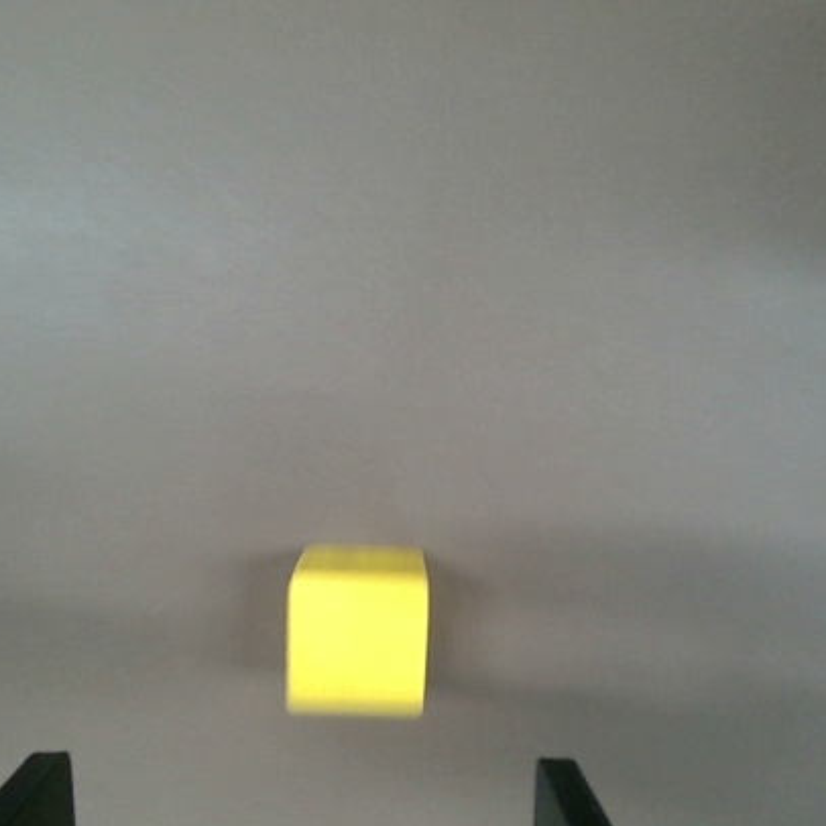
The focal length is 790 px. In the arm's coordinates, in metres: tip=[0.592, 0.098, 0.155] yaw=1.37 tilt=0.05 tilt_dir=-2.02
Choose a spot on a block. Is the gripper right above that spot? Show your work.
Block: pixel (359, 633)
Going straight down, the gripper lands at: (344, 626)
Error right in the picture ~ 0.005 m
Error up in the picture ~ -0.002 m
Picture right, in the arm's axes = (cos(yaw), sin(yaw)) = (cos(1.37), sin(1.37)) = (0.199, 0.980)
Picture up, in the arm's axes = (-sin(yaw), cos(yaw)) = (-0.980, 0.199)
Move = error right * picture right + error up * picture up = 0.005 * (0.199, 0.980) + (-0.002) * (-0.980, 0.199) = (0.003, 0.005) m
Target = tip + move = (0.592, 0.098) + (0.003, 0.005) = (0.595, 0.103) m
Length of the move = sqrt(0.003**2 + 0.005**2) = 0.006 m
Lined up (within 0.02 m)? 0.006 < 0.02, so yes
